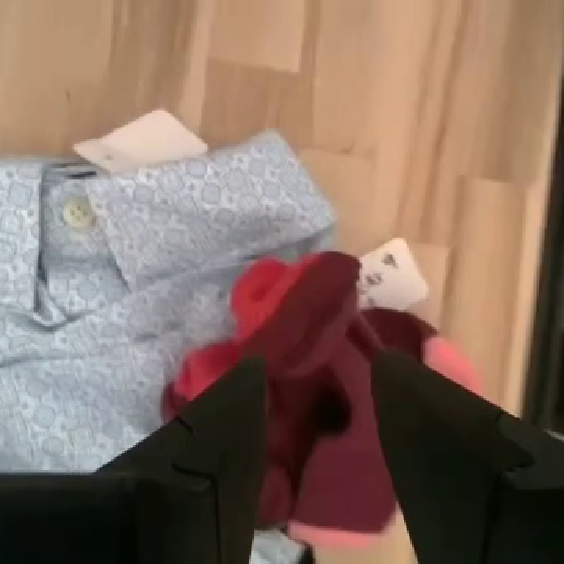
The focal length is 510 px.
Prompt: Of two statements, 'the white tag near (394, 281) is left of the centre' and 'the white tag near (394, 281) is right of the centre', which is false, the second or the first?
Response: The first

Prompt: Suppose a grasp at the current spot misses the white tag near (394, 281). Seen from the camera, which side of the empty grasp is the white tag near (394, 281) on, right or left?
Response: Right

